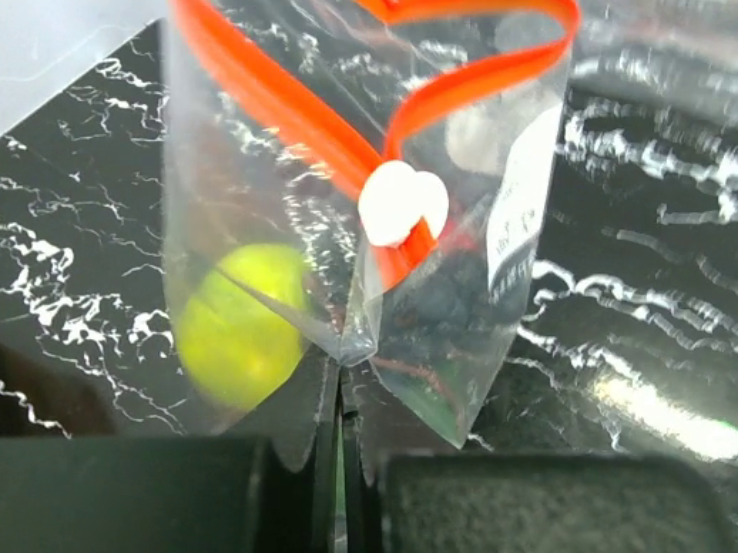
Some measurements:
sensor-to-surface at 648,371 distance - 33.1 cm
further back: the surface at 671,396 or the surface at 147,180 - the surface at 147,180
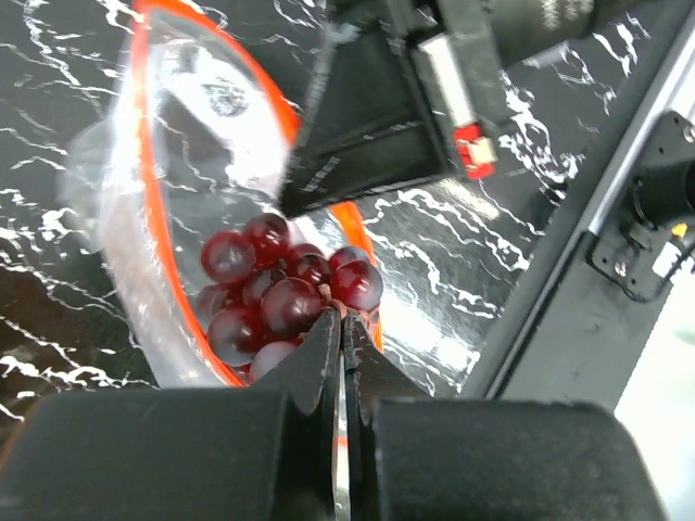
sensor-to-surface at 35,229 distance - 34.5 cm
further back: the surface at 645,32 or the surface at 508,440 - the surface at 645,32
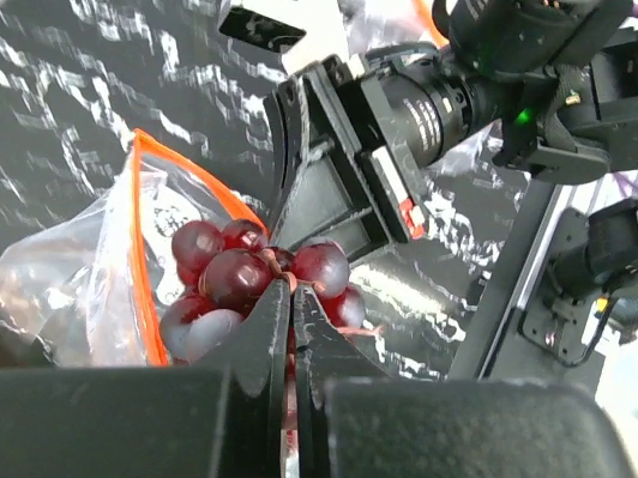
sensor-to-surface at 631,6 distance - 21.2 cm
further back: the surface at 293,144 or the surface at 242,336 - the surface at 293,144
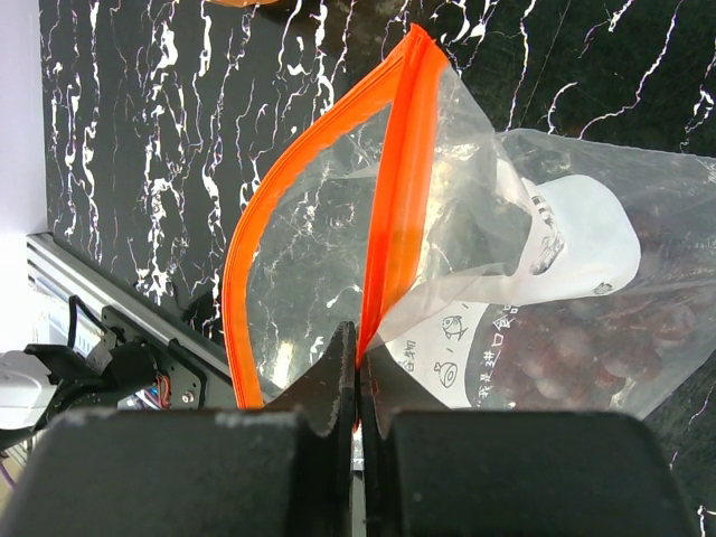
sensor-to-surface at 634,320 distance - 28.6 cm
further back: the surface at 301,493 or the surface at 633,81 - the surface at 633,81
